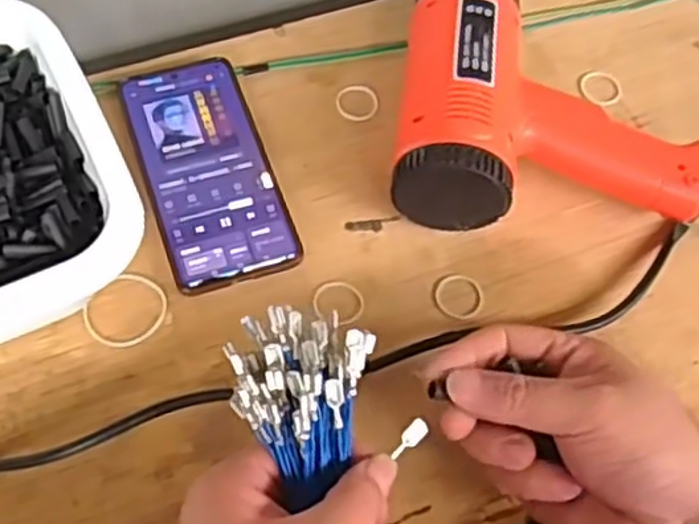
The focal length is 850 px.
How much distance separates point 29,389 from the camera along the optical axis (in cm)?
46.2

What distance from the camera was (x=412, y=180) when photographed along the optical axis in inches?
19.56

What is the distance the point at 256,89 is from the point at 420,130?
5.50 inches

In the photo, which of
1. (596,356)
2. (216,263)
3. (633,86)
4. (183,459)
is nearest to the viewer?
(596,356)

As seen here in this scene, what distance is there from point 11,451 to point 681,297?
1.291 feet

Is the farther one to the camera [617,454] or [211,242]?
[211,242]

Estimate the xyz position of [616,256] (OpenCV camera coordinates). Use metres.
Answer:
(0.165, -0.004, 0.533)

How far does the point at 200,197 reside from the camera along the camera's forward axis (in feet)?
1.711

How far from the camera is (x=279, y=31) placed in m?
0.607

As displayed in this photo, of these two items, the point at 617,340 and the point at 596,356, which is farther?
the point at 617,340

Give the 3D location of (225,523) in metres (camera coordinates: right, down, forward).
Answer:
(-0.051, 0.108, 0.351)

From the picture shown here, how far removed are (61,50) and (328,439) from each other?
273 millimetres

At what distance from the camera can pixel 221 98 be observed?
55.8 centimetres

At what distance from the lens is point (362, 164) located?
557mm

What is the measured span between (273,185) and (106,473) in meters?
0.197

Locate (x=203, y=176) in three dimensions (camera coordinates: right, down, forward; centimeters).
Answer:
(-9.1, -5.3, 52.9)

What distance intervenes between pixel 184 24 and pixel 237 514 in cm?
42.3

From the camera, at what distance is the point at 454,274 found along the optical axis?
519mm

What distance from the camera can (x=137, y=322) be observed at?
48.5cm

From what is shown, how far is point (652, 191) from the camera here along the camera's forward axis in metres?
0.524

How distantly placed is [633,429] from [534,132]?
21.6 cm

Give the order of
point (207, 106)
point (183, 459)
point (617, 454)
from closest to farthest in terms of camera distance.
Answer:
point (617, 454) < point (183, 459) < point (207, 106)

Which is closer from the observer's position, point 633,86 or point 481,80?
point 481,80
